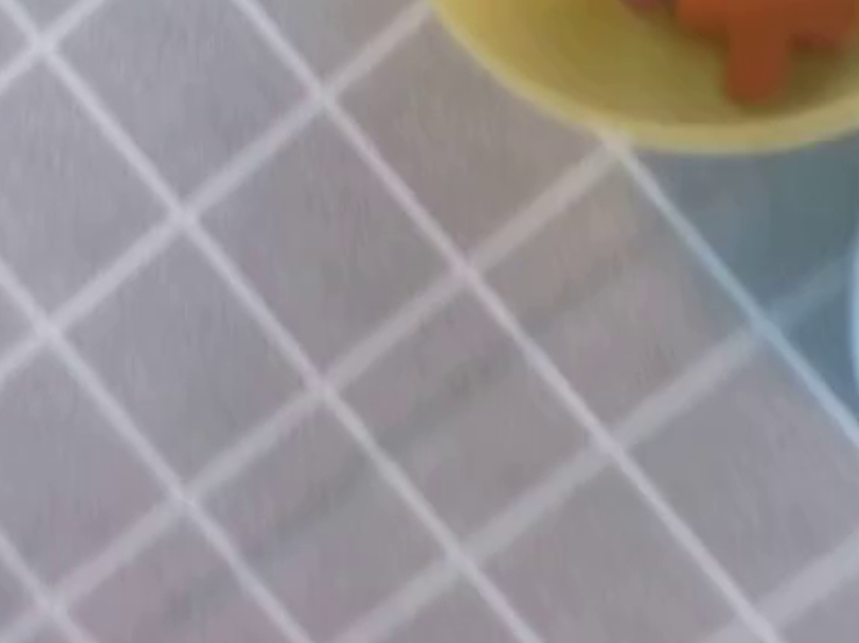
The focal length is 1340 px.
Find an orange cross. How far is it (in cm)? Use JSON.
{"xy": [766, 7], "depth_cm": 26.5}
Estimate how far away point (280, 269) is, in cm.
29.6
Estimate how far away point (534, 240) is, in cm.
28.6
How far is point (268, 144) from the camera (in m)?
0.295
